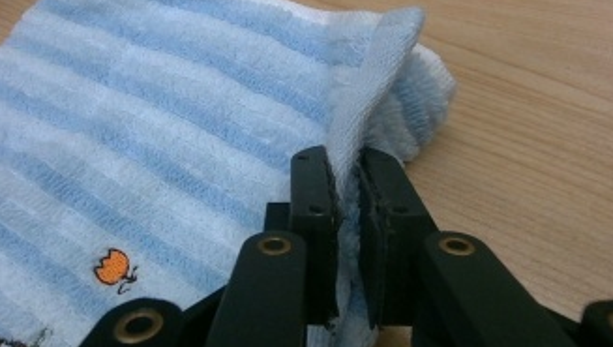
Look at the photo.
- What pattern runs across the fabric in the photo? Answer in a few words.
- Light blue and white stripes
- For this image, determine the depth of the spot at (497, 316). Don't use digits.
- Five centimetres.
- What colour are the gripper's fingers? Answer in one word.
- Black
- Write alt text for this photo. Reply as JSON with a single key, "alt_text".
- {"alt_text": "A robot gripper pinching a fold of a towel on a wood-grain surface."}
